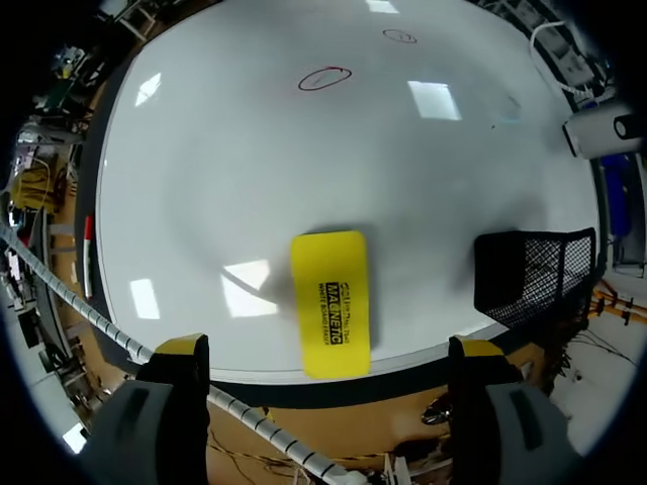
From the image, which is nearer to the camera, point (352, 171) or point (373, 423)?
point (352, 171)

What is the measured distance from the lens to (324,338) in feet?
0.455

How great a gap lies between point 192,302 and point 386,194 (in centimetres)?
19.7

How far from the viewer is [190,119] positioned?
0.156 m

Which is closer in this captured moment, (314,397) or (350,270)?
(350,270)

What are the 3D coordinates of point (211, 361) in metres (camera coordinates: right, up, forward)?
(-0.120, -0.116, 0.171)

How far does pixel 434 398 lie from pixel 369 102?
5.032 feet

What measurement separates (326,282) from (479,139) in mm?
197

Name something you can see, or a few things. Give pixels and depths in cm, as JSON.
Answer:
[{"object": "eraser", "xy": [332, 304], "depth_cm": 13.7}]

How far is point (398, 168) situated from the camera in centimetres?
15.5

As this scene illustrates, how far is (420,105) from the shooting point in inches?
5.90

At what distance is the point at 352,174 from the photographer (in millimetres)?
157

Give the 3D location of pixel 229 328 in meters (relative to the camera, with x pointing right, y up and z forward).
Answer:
(-0.089, -0.074, 0.168)

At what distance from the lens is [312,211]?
15.9cm

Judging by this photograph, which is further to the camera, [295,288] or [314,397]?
[314,397]

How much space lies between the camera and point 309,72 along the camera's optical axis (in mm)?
150

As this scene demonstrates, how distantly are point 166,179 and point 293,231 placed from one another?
14.8 cm

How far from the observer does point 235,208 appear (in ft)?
0.527
